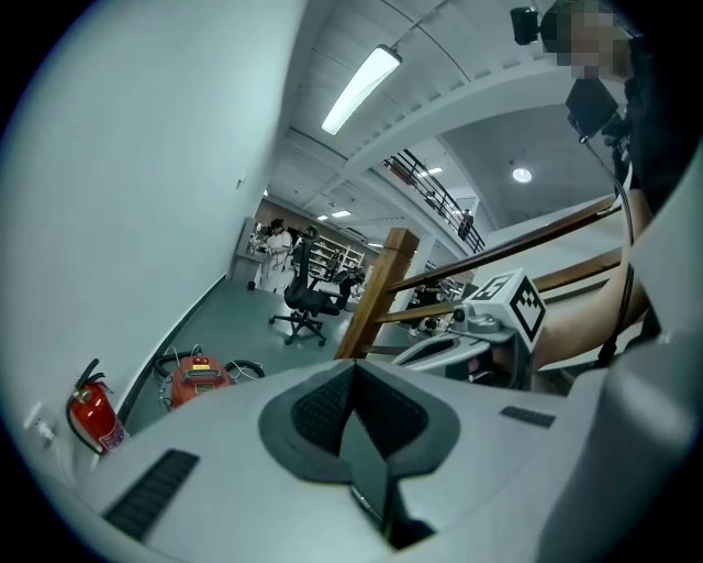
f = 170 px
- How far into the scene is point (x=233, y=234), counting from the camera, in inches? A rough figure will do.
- Point (x=233, y=234) lies at roughly 73 inches from the camera.
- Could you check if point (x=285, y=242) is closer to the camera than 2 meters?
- No
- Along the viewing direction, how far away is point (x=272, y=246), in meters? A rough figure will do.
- Point (x=272, y=246) lies at roughly 2.67 meters from the camera.
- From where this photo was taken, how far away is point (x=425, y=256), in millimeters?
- From the viewpoint of this photo, point (x=425, y=256) is 3732 millimeters away.
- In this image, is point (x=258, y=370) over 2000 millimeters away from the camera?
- No
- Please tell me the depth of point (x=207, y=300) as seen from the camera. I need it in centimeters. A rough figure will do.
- The range from the camera to point (x=207, y=300) is 146 centimeters.
